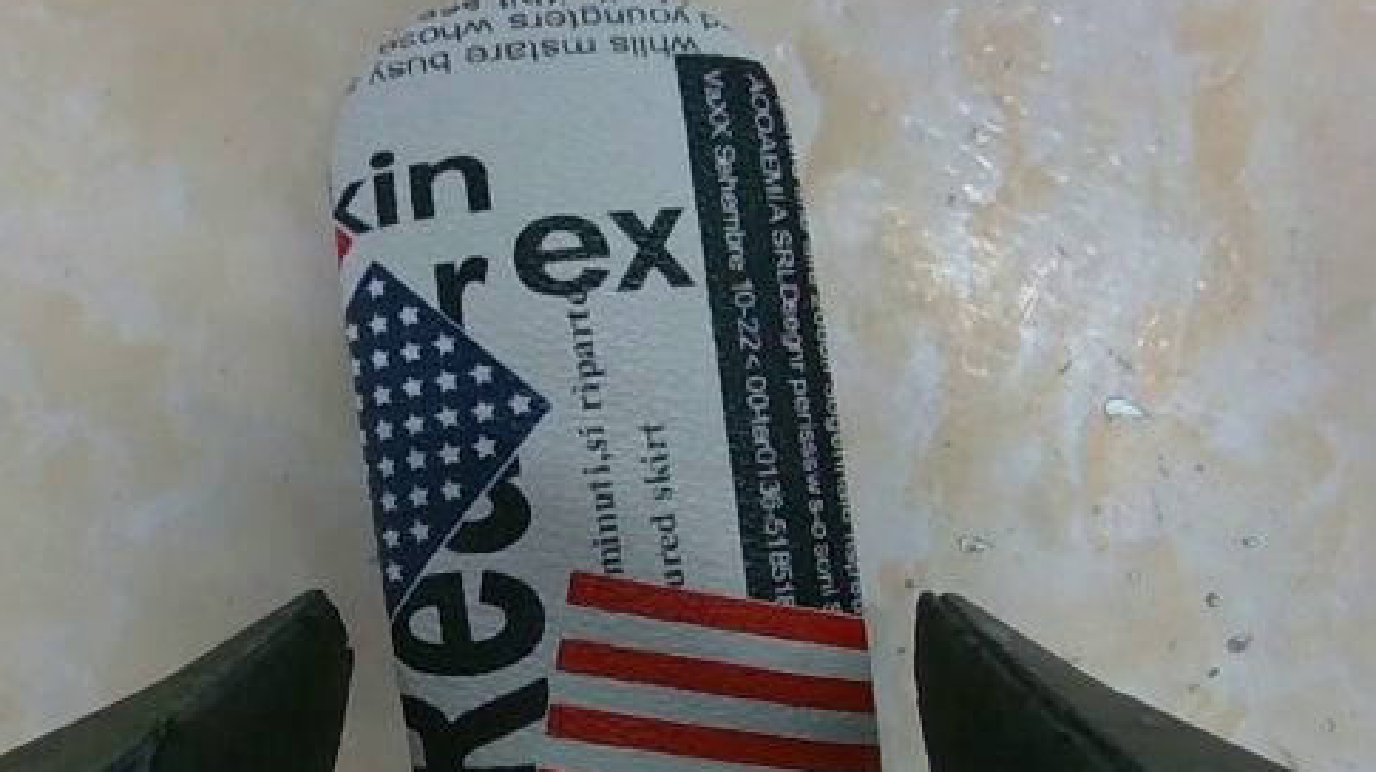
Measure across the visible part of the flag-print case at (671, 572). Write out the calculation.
Real size ≈ 5.8 cm
Edges: (390, 613), (853, 546)
Apparent size = √((853 - 390)² + (613 - 546)²) = 468 px
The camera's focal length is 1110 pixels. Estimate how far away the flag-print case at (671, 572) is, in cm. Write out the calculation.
Depth = focal length · real size / apparent size = 1110 · 5.8 / 468 = 13.8 cm
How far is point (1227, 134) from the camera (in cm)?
16.3
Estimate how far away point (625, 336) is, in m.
0.131
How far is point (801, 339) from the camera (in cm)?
13.8
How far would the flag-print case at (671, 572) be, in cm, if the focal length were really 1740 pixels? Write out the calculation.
Depth = focal length · real size / apparent size = 1740 · 5.8 / 468 = 21.6 cm
